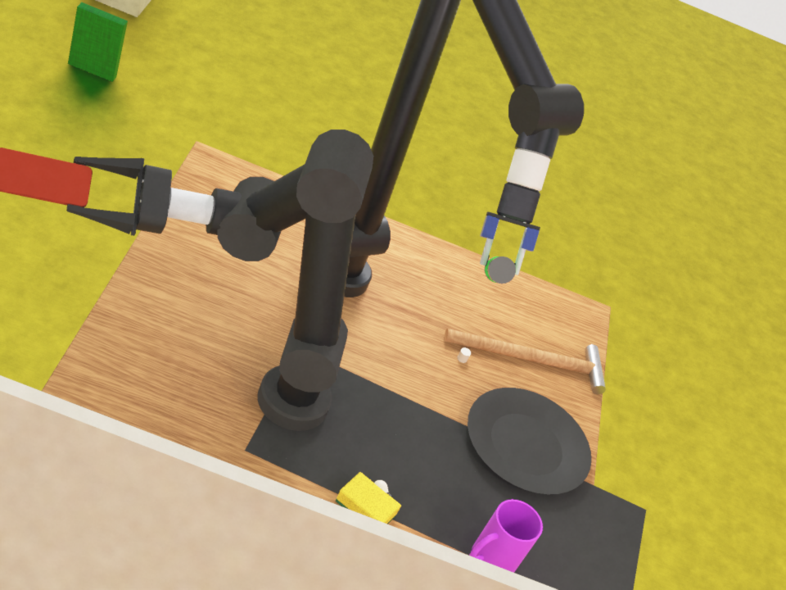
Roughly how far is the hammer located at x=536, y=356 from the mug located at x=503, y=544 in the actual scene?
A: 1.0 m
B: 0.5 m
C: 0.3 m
B

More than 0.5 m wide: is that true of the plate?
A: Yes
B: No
B

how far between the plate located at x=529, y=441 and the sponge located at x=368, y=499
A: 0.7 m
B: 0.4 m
B

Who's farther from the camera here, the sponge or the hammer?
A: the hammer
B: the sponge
A

